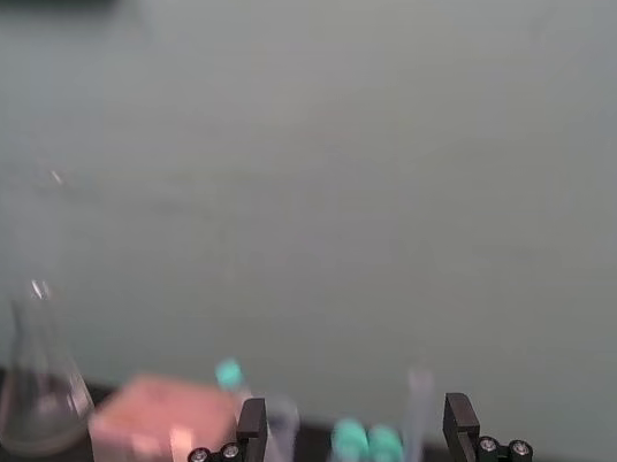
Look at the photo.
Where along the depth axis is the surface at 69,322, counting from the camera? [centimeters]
71.8 cm
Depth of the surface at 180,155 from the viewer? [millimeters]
592 mm
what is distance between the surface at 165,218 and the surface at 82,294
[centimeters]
20.1 cm
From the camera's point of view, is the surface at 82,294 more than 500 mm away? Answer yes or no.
yes
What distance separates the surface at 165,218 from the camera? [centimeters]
62.3 cm
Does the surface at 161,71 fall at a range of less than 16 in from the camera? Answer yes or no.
no
